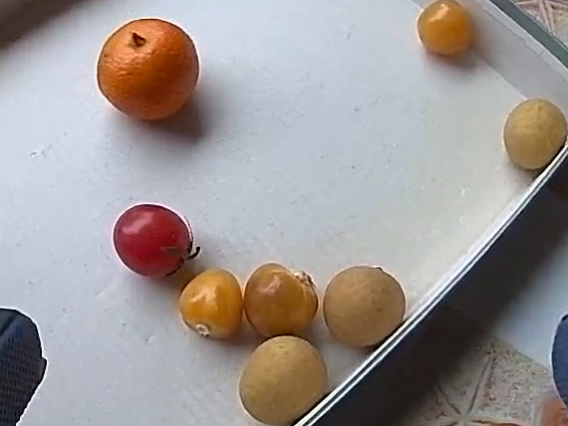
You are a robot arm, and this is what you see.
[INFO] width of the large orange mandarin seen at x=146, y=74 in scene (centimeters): 3.6
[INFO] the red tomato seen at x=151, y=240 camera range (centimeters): 18.6
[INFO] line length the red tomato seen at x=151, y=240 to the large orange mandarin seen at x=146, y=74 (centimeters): 5.8
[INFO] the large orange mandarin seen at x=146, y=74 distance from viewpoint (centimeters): 20.6
